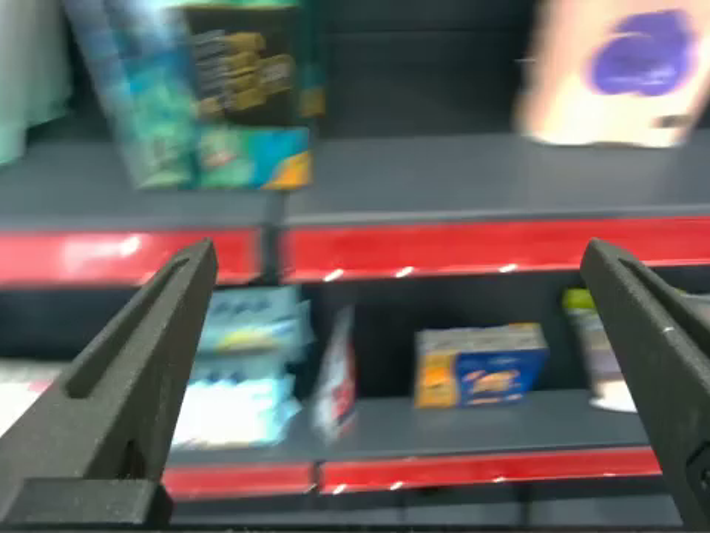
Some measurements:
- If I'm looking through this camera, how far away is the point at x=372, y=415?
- about 29.0 in
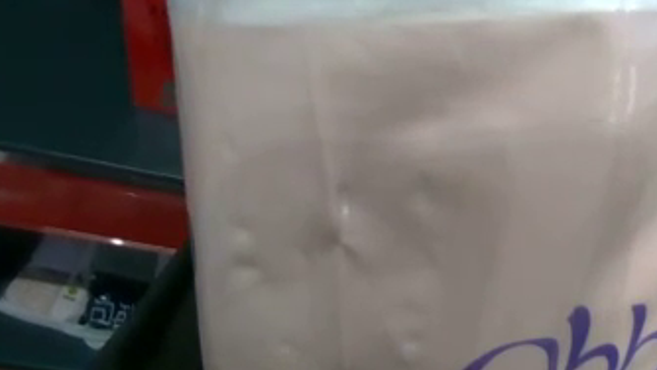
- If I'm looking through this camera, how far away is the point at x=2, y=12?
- about 17.2 in
